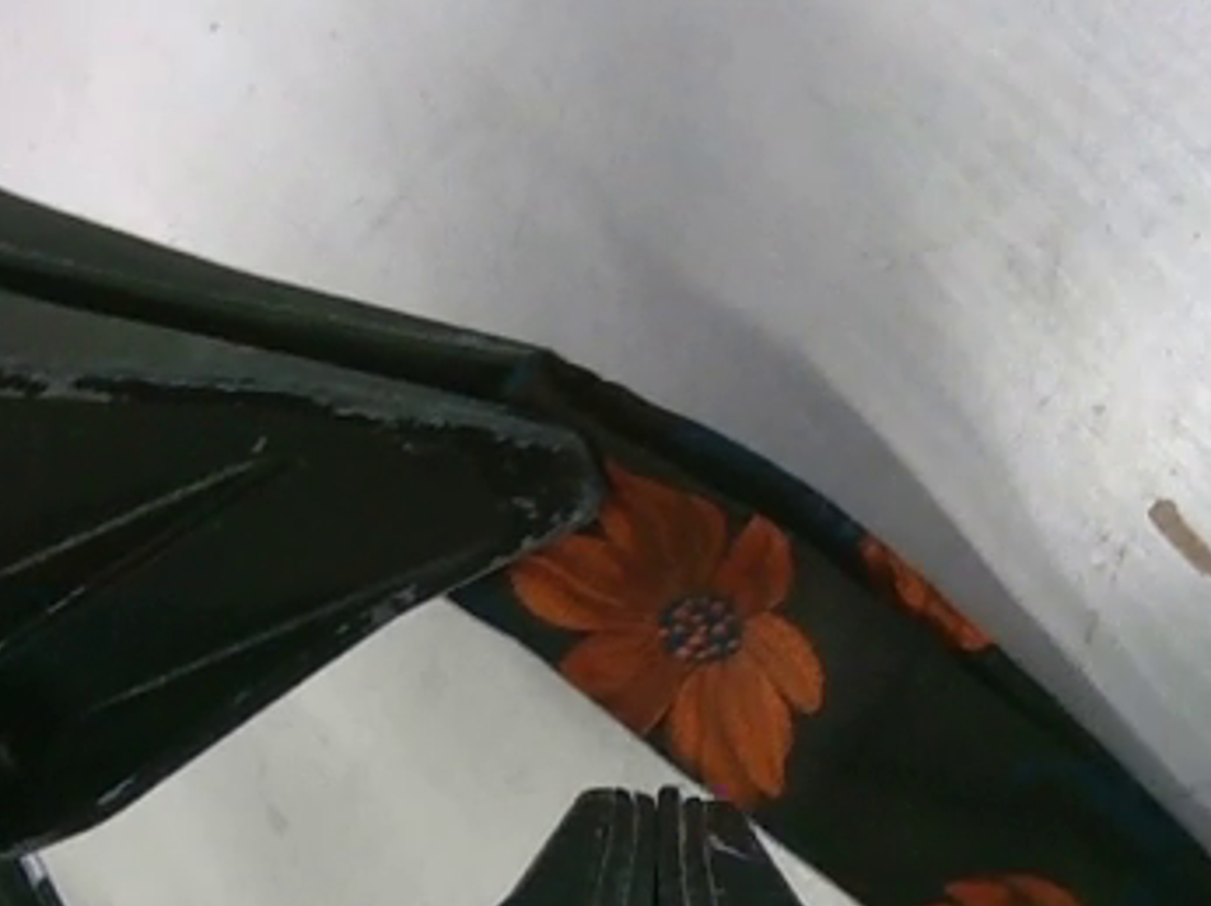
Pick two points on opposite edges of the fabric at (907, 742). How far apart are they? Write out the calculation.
Physical size: about 3.9 cm
Endpoints: (815, 866), (988, 637)
Size in the image = sqrt((988 - 815)^2 + (866 - 637)^2) = 287 px
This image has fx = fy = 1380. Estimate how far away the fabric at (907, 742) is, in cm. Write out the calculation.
Depth = focal length * physical size / size in the image = 1380 * 3.9 / 287 = 18.8 cm
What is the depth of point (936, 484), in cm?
18.3
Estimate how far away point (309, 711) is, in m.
0.304
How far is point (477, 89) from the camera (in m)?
0.228
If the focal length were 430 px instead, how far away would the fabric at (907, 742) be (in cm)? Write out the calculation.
Depth = focal length * physical size / size in the image = 430 * 3.9 / 287 = 5.8 cm
